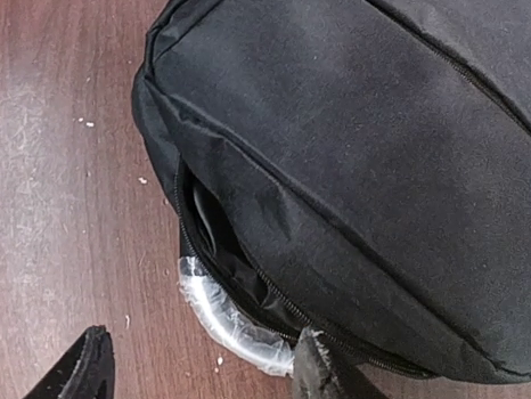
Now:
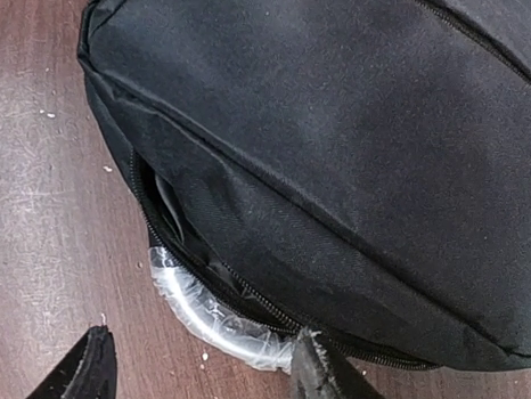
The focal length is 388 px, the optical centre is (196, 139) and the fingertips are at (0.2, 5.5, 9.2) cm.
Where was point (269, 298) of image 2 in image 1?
[298, 306]
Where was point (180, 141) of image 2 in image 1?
[240, 164]
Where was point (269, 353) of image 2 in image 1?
[281, 360]
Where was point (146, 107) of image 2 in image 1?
[211, 131]
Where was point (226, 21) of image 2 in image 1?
[279, 61]
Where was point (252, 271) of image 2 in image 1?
[291, 281]
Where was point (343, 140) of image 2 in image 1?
[373, 176]
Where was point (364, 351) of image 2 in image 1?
[375, 358]
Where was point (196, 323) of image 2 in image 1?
[217, 329]
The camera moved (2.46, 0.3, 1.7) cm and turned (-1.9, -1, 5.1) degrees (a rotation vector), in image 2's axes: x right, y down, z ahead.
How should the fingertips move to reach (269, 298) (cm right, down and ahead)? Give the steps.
Same point in image 1: (298, 306)
Lens distortion: too large to triangulate
Depth by eye ≈ 13.3 cm
Right of the camera ≈ 2.7 cm
Down from the camera ≈ 5.9 cm
From the fingertips = (right, down, depth) - fingertips = (2.7, 5.9, 13.3) - (0.2, 5.5, 9.2) = (2.5, 0.4, 4.1) cm
Would the fingertips close on that exact spot? no
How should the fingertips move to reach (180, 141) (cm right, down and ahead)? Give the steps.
Same point in image 1: (240, 164)
Lens distortion: small
With the camera's turn undone = (240, 164) rotated by (1.9, 1, -5.1) degrees = (248, 147)
Parallax in x = 248 - 180 = 68 px
Pixels from centre = 248 - 196 = 52 px
Depth = (focal length · move right - pixels from centre · move ahead) / parallax = (388 · 2.46 - 52 · 1.7) / 68 = (954.48 - 88.4) / 68 = 866.08 / 68 = 12.7 cm
Right of the camera = (x - centre x) · depth / focal length = (180 - 196) · 12.7 / 388 = -0.5 cm
Down from the camera = (y - centre y) · depth / focal length = (141 - 139) · 12.7 / 388 = 0.1 cm
From the fingertips = (right, down, depth) - fingertips = (-0.5, 0.1, 12.7) - (0.2, 5.5, 9.2) = (-0.7, -5.4, 3.5) cm
Would the fingertips close on that exact spot? no
